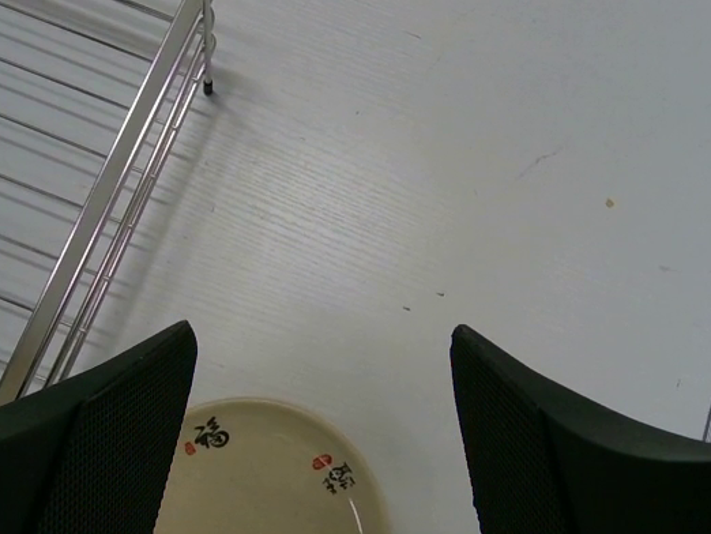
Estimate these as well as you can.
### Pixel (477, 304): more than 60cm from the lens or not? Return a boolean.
false

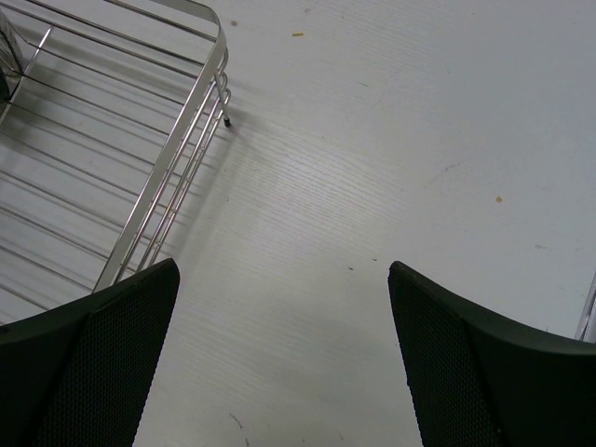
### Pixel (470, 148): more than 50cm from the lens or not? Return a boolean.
false

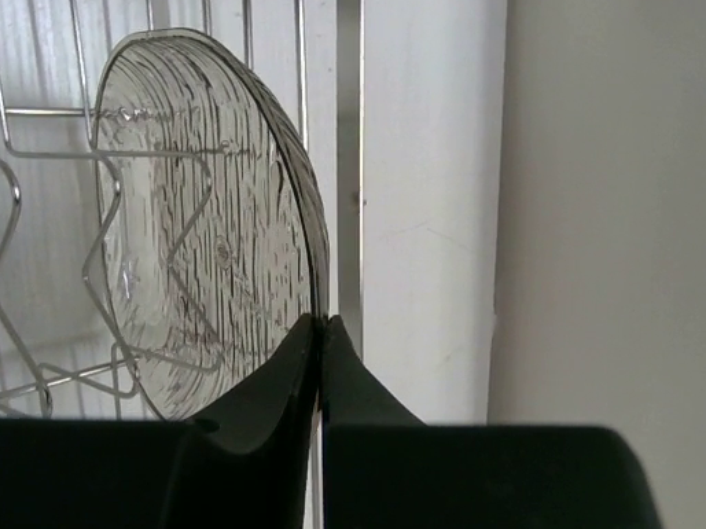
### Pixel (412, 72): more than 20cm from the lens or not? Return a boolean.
true

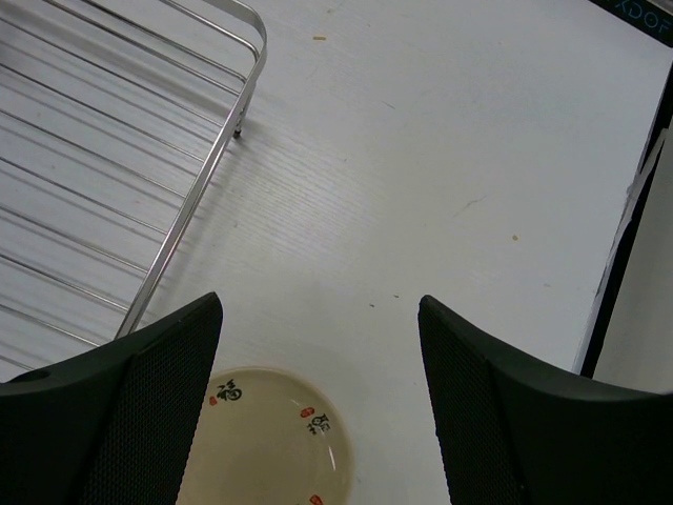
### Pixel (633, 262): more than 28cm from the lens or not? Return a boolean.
true

